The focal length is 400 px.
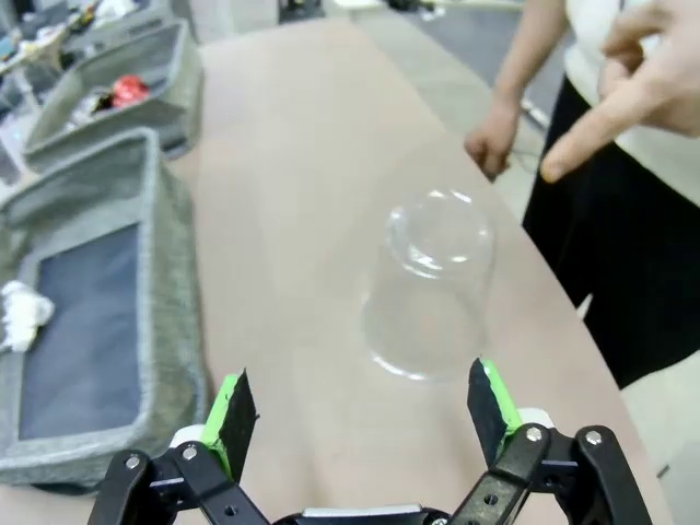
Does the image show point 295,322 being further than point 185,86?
No

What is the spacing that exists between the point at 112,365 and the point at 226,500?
0.251 m

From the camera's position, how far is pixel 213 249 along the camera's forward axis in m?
0.339

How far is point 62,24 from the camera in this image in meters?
1.488

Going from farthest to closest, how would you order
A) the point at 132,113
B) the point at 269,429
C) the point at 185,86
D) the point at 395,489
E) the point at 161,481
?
1. the point at 185,86
2. the point at 132,113
3. the point at 269,429
4. the point at 395,489
5. the point at 161,481

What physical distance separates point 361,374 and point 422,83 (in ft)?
7.284

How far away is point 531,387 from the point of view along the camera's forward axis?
245 mm

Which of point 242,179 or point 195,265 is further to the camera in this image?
point 242,179

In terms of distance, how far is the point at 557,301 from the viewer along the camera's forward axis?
282mm

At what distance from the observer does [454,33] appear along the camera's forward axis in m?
2.279

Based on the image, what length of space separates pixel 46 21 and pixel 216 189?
2.473 metres

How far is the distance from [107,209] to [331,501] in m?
0.350

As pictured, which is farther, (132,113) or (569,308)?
(132,113)

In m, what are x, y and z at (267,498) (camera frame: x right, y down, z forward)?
(-0.050, 0.139, 0.216)

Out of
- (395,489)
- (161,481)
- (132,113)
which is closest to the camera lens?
(161,481)

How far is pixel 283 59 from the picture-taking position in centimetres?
56.3

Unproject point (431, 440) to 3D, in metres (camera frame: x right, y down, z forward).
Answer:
(0.052, 0.105, 0.232)

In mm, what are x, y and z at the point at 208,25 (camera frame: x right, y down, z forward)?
(-1108, -1949, 2617)

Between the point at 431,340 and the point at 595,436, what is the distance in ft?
0.620

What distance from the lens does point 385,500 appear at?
21.2 centimetres

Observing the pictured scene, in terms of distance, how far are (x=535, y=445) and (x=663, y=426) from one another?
54.62 inches

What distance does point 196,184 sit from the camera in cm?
39.5

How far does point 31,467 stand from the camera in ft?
0.523
